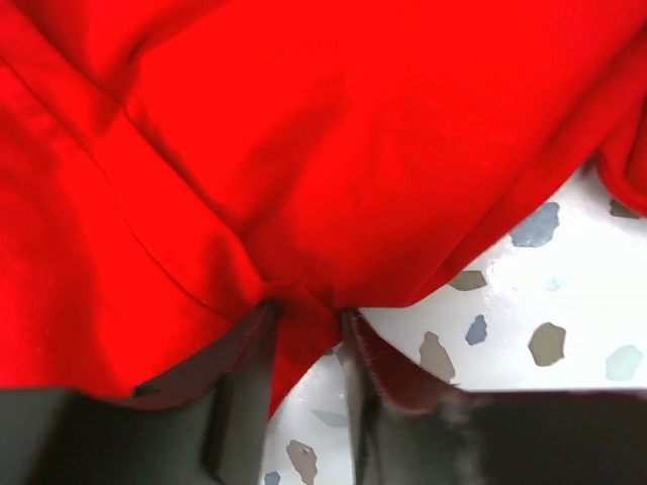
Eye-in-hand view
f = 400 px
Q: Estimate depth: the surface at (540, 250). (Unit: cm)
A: 13.5 cm
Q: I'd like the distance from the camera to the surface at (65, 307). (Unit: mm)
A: 132 mm
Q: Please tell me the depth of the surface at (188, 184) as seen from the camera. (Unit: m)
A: 0.132 m
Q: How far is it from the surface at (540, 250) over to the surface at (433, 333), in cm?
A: 4.8 cm
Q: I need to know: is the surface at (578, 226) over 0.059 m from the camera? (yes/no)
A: yes
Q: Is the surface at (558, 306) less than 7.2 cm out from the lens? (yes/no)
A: no
